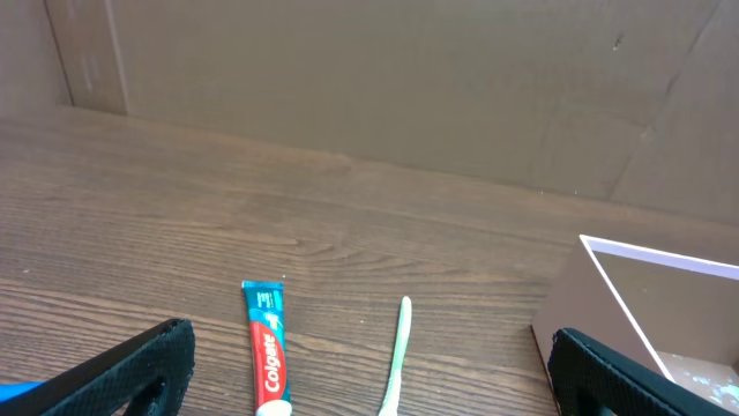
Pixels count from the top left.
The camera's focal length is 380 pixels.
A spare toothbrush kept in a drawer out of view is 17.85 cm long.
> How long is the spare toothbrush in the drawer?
17.85 cm
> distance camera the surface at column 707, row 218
around 63cm
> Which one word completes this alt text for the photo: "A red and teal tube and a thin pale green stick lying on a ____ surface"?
Wooden
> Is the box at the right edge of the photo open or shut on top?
The box is open on top.
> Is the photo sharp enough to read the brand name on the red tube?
Yes, the lettering is clear enough to read as Colgate.
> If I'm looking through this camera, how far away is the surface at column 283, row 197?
around 47cm
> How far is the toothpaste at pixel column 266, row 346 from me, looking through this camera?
around 26cm
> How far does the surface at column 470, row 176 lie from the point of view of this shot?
around 62cm
